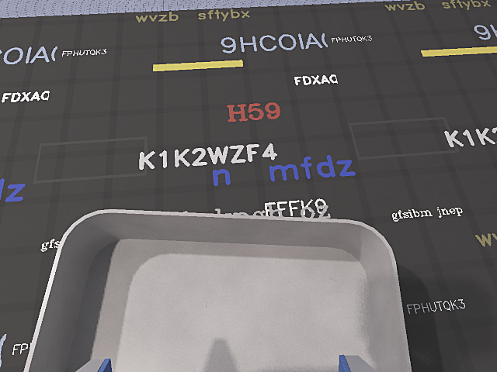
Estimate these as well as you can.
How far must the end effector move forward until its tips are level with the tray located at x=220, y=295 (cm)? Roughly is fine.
Approx. 10 centimeters
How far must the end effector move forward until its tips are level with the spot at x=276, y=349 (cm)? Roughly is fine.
Approx. 8 centimeters
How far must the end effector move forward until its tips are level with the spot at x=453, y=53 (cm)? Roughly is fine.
Approx. 25 centimeters
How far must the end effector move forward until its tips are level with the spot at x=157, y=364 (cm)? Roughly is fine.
Approx. 8 centimeters
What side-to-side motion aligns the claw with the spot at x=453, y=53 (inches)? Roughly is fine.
7 inches to the right
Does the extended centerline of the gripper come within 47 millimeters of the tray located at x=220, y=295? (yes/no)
Yes
